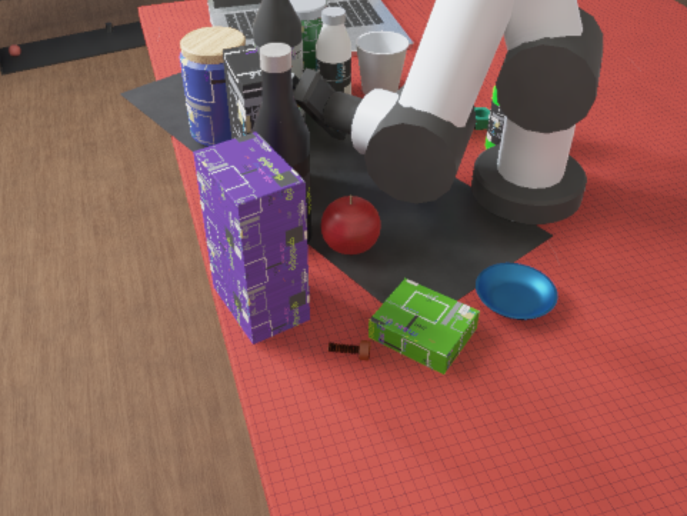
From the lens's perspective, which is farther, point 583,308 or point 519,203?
point 519,203

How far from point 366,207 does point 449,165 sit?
9.9 cm

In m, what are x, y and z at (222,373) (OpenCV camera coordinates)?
(-0.244, 0.231, 1.459)

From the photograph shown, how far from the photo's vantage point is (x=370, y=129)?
80.8 cm

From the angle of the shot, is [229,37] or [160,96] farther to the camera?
[160,96]

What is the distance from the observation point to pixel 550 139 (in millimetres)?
809

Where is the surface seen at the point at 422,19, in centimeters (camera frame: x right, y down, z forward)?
(14.0, -42.6, 129.0)

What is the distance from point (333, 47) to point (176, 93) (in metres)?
0.28

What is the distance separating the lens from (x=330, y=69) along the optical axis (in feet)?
3.19

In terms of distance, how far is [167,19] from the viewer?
129.2cm

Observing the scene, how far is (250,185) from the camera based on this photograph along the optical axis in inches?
24.49

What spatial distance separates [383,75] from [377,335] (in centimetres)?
47.5

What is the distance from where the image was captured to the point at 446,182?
0.78 metres

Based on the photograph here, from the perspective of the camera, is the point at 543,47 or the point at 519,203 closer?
the point at 543,47

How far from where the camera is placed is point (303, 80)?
2.748 feet

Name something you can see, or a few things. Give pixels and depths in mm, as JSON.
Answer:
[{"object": "bottle", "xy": [334, 50], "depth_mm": 955}, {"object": "jar", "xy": [207, 82], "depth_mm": 905}, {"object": "box", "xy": [423, 325], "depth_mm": 702}]

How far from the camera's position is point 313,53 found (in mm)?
1010

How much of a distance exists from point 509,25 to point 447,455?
1.413ft
